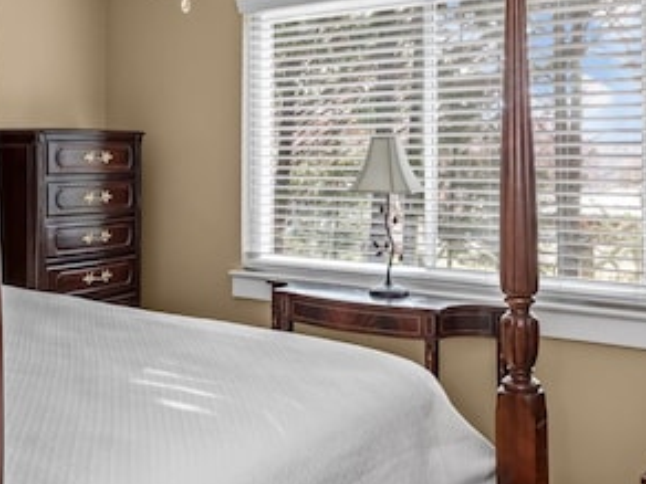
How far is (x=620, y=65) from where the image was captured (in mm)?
2814

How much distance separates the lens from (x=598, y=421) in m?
2.95

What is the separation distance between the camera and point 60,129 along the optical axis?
11.4ft

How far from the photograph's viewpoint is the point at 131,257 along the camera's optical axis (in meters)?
3.76

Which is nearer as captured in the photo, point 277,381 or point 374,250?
point 277,381

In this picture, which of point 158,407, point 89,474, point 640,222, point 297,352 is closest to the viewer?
point 89,474

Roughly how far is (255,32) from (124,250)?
118 centimetres

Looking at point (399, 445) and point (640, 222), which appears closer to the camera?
point (399, 445)

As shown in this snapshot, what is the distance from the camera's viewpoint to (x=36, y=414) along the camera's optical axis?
56.3 inches

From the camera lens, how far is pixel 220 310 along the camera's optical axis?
380 centimetres

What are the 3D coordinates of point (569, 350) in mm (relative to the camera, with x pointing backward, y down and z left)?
(-2980, 375, -869)

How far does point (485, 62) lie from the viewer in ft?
10.2

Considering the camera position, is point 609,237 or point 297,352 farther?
point 609,237

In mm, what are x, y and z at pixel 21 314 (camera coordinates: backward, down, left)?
(-2305, 208, 874)

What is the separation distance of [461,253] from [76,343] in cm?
170

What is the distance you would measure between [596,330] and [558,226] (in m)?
0.38

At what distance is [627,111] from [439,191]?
767 mm

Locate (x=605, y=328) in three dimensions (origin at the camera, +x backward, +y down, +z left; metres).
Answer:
(-2.87, 0.29, -0.96)

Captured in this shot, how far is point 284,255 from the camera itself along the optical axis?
12.1 ft

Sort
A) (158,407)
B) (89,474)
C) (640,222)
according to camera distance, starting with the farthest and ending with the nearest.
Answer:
(640,222)
(158,407)
(89,474)

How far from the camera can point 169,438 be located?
4.45ft

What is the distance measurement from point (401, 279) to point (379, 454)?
1.75 meters

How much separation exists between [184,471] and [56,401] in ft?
1.30
